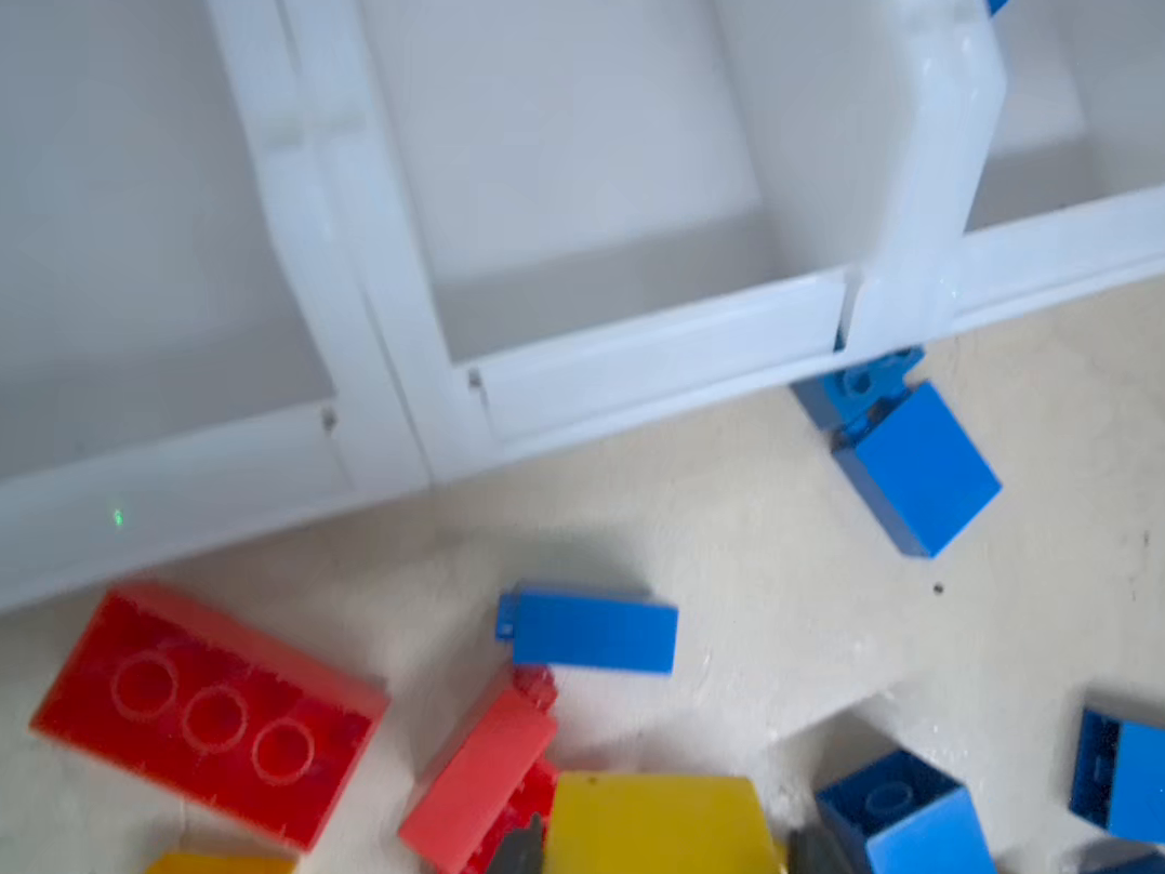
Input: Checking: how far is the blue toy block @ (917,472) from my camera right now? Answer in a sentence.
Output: The camera's distance to the blue toy block @ (917,472) comes out to 0.207 meters.
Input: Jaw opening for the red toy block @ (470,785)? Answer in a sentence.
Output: The width across the red toy block @ (470,785) works out to 0.017 meters.
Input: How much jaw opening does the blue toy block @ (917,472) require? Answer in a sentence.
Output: A grasp on the blue toy block @ (917,472) requires a jaw opening of about 0.035 meters.
